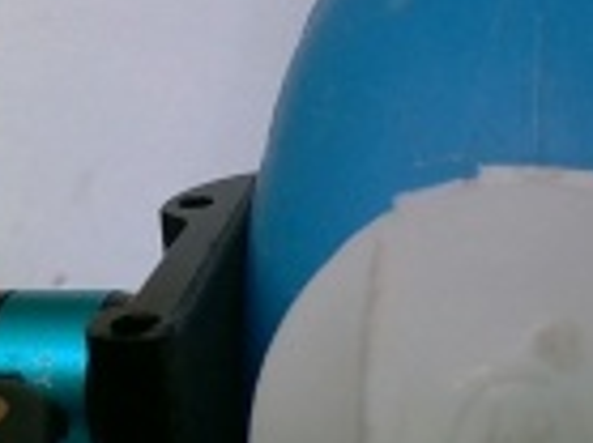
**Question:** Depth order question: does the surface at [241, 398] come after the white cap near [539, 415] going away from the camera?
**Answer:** Yep.

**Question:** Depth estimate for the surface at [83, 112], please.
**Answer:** Around 43.6 centimeters.

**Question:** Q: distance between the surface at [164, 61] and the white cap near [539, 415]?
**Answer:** Around 38.6 centimeters.

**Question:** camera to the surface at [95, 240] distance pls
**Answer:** Around 43.5 centimeters.

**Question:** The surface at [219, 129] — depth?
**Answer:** Around 41.7 centimeters.

